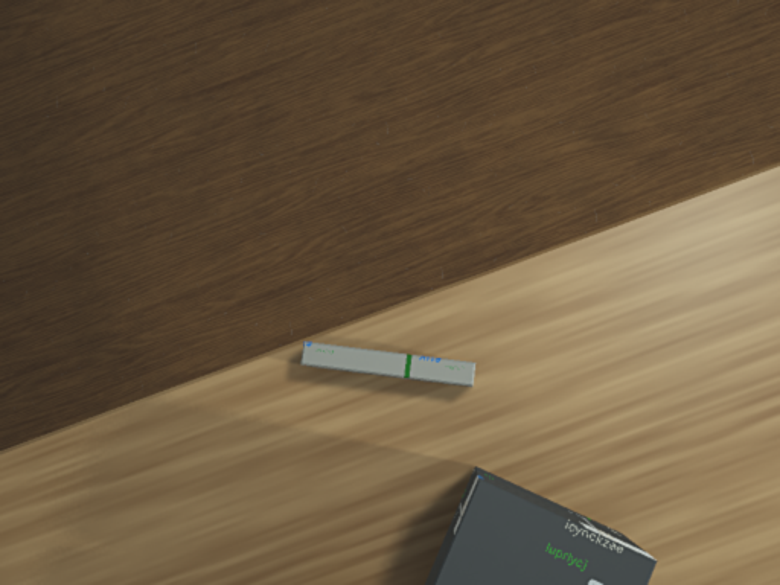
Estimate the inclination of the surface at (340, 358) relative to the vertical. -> 89 degrees
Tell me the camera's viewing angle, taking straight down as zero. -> 10 degrees
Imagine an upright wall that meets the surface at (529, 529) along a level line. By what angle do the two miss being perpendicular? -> 0 degrees
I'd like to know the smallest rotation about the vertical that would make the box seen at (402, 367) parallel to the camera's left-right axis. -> 7 degrees
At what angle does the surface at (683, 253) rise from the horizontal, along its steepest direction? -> 0 degrees
